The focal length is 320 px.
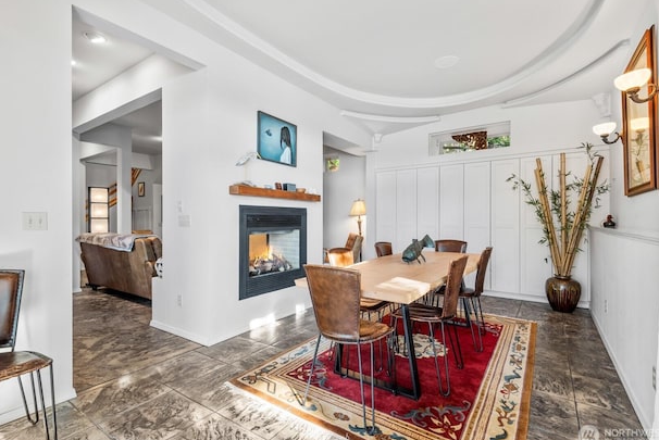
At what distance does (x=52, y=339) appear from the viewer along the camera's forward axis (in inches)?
79.6

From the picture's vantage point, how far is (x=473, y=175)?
4.98m

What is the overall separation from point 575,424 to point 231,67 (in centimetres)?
390

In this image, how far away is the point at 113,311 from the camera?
4.06m

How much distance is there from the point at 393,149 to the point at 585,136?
9.19 feet

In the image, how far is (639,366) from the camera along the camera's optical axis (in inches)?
74.3

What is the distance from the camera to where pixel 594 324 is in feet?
11.4

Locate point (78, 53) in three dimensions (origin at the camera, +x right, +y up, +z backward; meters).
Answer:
(-2.83, 1.88, -3.57)

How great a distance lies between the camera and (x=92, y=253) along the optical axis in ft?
16.5

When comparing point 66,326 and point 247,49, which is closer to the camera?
point 66,326

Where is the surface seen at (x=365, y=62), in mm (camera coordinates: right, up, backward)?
(427, 1844, -3687)

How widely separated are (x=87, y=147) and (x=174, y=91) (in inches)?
157

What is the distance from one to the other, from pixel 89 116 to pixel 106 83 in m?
0.61

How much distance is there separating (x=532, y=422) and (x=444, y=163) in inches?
161

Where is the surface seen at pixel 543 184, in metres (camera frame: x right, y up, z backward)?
(2.93, 0.49, -4.32)

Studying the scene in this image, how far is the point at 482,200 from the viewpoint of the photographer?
4916 mm

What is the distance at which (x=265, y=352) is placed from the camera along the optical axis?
281 centimetres

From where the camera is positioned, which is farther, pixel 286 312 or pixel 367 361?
pixel 286 312

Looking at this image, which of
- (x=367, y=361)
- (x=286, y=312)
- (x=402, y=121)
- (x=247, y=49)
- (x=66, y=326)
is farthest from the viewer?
(x=402, y=121)

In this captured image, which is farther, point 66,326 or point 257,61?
point 257,61

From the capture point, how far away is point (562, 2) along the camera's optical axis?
2576 millimetres

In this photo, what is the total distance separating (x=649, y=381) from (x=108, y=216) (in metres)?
9.89

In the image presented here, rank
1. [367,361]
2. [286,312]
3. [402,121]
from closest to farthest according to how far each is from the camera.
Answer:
[367,361] < [286,312] < [402,121]
